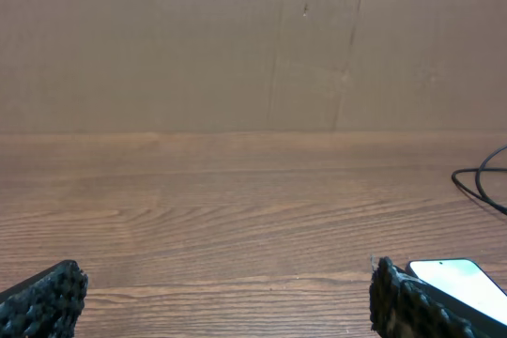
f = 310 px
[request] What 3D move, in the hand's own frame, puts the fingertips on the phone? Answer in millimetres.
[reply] right 227mm, down 160mm, forward 157mm
